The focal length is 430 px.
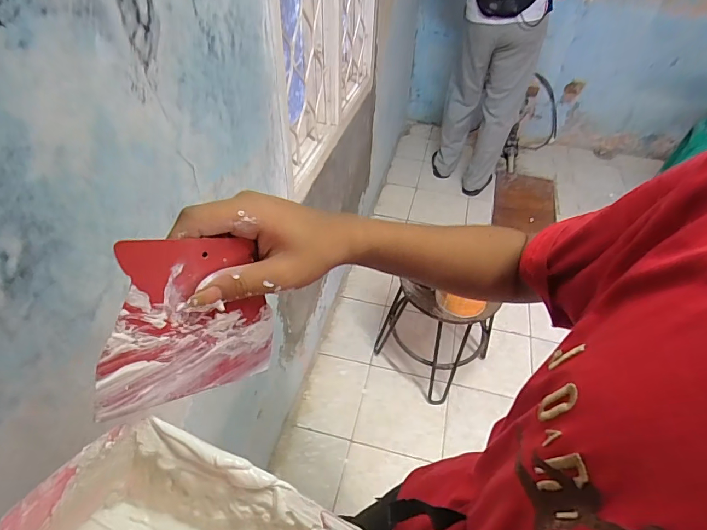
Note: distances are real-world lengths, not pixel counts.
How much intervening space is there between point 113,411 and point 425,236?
10.66 inches

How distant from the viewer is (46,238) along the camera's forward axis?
412mm

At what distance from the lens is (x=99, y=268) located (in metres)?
0.485

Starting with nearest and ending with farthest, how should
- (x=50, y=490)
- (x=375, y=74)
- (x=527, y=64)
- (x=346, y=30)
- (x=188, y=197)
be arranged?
(x=50, y=490) < (x=188, y=197) < (x=346, y=30) < (x=375, y=74) < (x=527, y=64)

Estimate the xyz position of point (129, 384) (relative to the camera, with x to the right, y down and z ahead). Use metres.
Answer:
(-0.135, 0.072, 0.258)

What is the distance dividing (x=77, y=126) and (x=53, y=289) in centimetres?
16.4

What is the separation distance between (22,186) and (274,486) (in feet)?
1.108

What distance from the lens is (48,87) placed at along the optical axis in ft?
1.252

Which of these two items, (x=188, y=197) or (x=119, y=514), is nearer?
(x=119, y=514)

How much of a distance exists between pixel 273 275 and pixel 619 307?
21.9 centimetres

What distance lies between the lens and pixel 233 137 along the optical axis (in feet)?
2.357

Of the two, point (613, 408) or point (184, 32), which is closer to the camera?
point (613, 408)

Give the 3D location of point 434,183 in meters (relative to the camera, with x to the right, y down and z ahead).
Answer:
(0.476, -0.476, 2.508)

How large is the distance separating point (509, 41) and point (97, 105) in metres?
2.062

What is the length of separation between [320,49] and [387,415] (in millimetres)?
1158

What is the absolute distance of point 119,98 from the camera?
0.465 metres

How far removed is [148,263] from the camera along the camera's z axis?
0.824 ft

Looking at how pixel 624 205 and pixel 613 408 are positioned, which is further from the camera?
pixel 624 205

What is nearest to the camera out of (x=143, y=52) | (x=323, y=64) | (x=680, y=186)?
(x=680, y=186)

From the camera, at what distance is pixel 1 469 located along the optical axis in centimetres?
41.8

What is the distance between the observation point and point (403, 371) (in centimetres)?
159.3

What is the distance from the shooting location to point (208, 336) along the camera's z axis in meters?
0.292

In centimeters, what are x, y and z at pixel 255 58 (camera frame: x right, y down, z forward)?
(-16.7, -35.2, 73.1)
